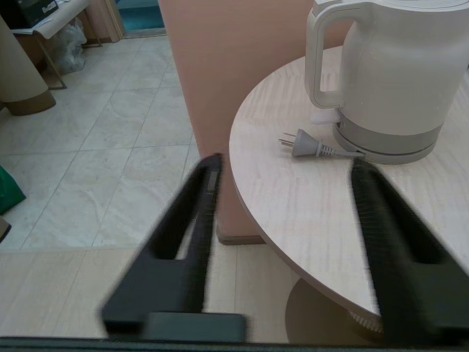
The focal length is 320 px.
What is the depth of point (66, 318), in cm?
107.5
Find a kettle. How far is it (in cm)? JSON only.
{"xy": [395, 83], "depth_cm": 34.7}
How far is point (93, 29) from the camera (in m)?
2.53
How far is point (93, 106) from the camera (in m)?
1.97
